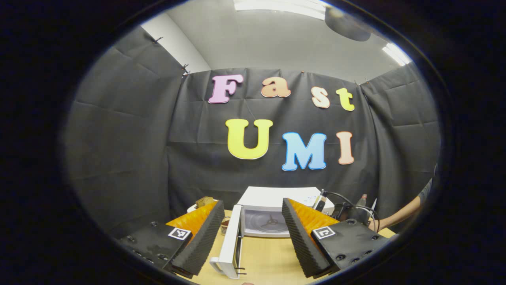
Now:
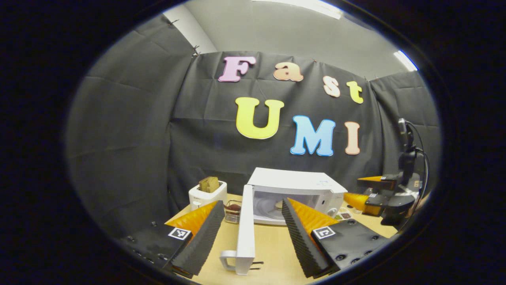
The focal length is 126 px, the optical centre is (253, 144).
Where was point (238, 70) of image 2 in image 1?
[226, 90]
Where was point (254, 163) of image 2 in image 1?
[248, 182]
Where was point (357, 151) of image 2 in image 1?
[351, 160]
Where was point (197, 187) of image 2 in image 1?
[195, 206]
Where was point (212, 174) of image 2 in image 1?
[209, 193]
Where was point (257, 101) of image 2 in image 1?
[246, 122]
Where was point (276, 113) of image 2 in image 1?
[265, 132]
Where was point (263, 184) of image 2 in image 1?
[252, 204]
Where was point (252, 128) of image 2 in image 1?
[243, 149]
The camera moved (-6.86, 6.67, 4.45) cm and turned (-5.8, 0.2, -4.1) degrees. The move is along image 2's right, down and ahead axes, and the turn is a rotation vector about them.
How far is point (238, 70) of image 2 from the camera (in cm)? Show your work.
Same point in image 1: (226, 90)
Lens distortion: too large to triangulate
Depth ≈ 96.0 cm
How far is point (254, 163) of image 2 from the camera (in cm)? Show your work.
Same point in image 1: (248, 182)
Lens distortion: too large to triangulate
Depth ≈ 87.3 cm
